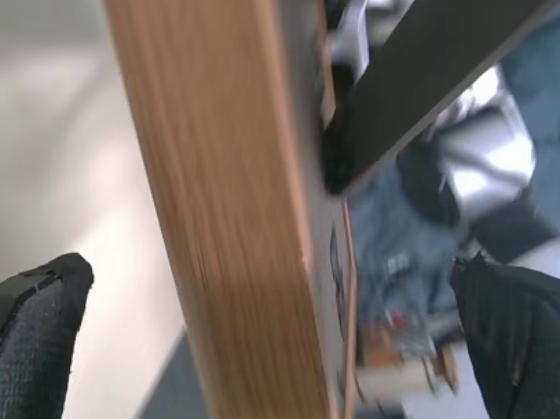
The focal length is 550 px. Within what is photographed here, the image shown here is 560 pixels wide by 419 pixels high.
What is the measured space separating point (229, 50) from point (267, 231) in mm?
26

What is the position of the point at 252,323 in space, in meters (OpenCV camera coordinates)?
(-0.005, 0.019, 0.087)

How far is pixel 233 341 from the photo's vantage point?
0.291ft

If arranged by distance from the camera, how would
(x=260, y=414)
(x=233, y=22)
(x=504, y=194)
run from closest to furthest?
(x=233, y=22) < (x=260, y=414) < (x=504, y=194)

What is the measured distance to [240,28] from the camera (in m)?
0.070

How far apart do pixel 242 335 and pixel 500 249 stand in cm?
28.5

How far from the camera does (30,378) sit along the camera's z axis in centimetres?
7.2

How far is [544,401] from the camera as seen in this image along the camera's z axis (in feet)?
0.246

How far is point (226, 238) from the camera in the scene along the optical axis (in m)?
0.082

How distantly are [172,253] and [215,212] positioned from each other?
0.035 ft

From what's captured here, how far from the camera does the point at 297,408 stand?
0.093 m

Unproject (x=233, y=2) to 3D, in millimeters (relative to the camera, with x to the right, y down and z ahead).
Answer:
(-6, -26, 69)

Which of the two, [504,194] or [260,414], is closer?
[260,414]

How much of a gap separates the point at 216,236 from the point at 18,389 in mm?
35

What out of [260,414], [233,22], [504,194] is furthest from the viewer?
[504,194]

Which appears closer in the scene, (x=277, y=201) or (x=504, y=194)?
(x=277, y=201)

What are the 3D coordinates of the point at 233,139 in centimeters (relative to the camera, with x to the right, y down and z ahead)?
(-0.7, -1.0, 7.6)

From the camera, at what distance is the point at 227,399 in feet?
0.305

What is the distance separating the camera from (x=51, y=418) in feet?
0.255

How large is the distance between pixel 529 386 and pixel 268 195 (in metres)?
0.046

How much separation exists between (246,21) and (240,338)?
4.9 cm

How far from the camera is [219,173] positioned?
7.8 centimetres

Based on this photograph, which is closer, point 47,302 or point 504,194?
point 47,302
